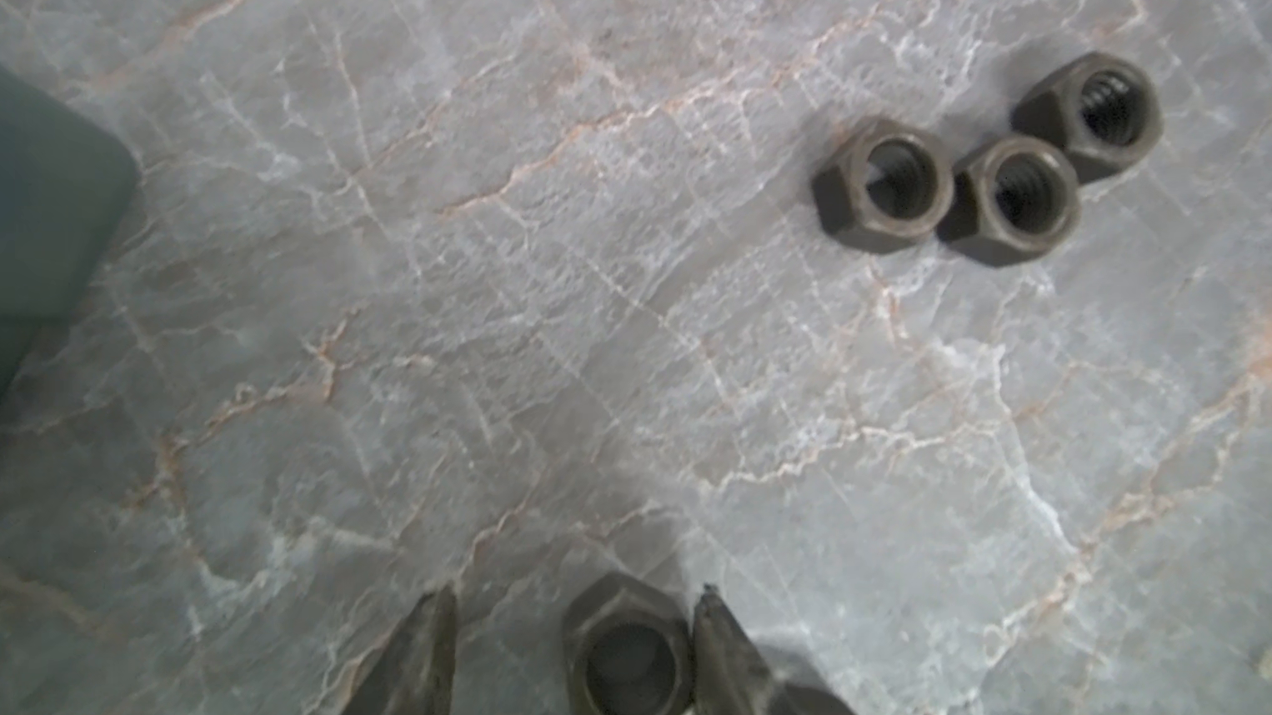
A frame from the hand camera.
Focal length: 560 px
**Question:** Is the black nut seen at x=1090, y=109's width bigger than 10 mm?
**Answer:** Yes

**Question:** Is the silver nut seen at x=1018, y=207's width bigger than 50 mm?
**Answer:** No

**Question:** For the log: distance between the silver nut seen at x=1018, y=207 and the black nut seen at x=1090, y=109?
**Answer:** The silver nut seen at x=1018, y=207 and the black nut seen at x=1090, y=109 sit about 24 mm from each other.

